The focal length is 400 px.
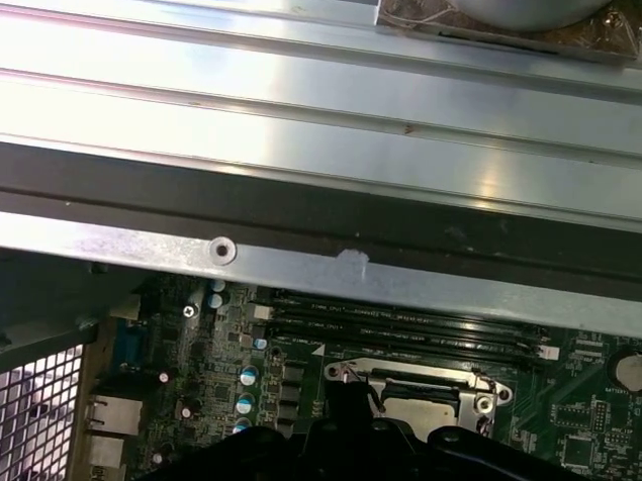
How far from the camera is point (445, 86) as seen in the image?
0.814 feet

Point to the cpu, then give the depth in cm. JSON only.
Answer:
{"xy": [423, 409], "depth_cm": 20.9}

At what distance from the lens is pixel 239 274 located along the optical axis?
0.070 metres

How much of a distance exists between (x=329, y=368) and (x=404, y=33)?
0.672 feet

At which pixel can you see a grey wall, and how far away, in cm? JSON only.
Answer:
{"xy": [300, 266], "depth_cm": 7.0}

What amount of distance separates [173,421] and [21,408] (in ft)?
0.278

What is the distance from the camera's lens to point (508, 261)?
70 mm

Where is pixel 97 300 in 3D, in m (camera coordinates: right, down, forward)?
(-0.082, 0.022, 0.145)

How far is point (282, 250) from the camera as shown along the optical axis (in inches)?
2.77

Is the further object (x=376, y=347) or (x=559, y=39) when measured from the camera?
(x=559, y=39)

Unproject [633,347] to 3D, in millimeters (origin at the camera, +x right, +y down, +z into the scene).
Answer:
(172, 59, 218)

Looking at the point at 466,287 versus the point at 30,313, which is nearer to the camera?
the point at 466,287

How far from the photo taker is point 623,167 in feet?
0.811

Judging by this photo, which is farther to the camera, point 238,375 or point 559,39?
point 559,39

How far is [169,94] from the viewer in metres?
0.245

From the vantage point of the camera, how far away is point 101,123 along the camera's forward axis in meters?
0.243

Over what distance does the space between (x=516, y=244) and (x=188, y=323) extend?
0.187 meters

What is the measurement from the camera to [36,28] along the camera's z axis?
243mm

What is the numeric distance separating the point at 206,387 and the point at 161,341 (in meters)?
0.035
